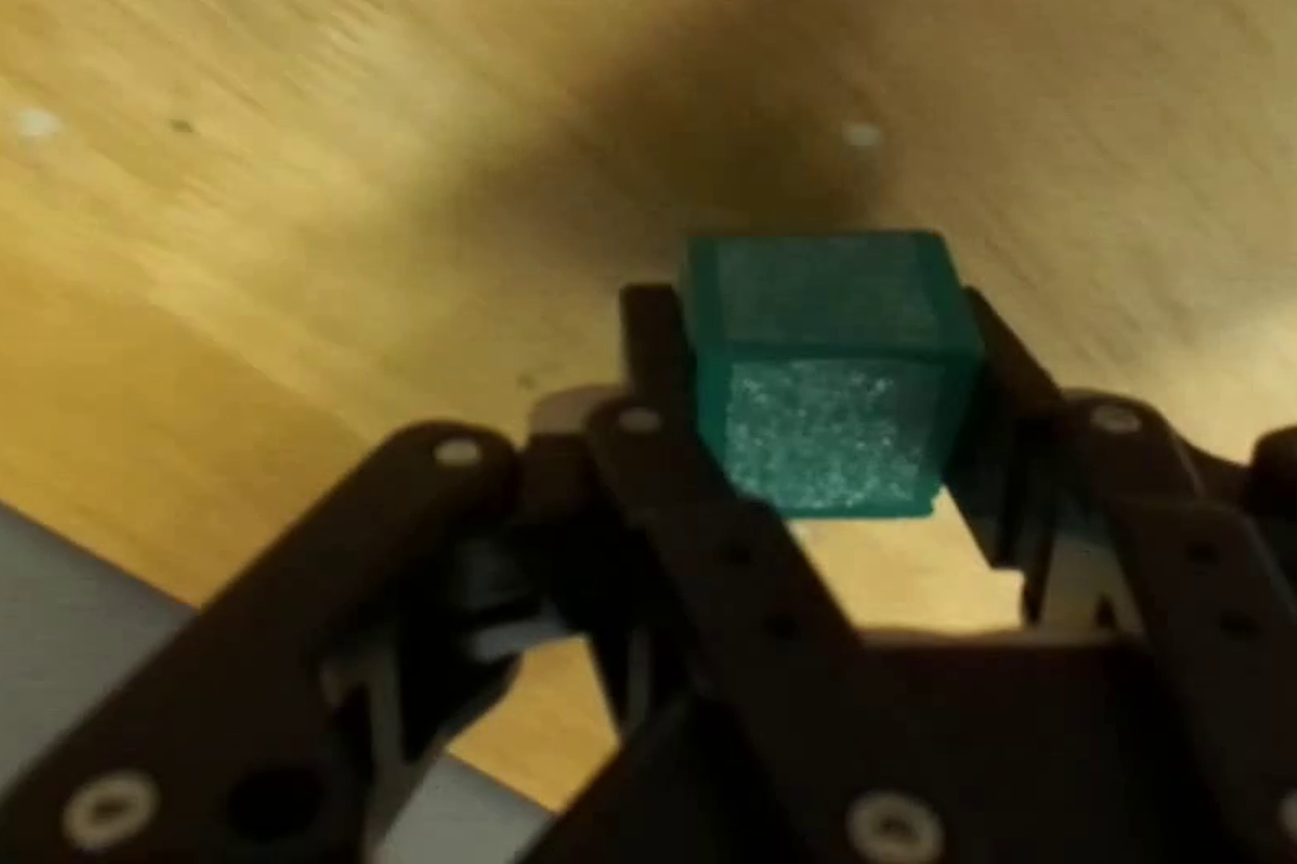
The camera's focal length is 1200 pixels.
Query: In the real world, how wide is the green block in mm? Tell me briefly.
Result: Around 34 mm across.
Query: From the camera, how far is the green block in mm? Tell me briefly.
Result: Close to 148 mm.
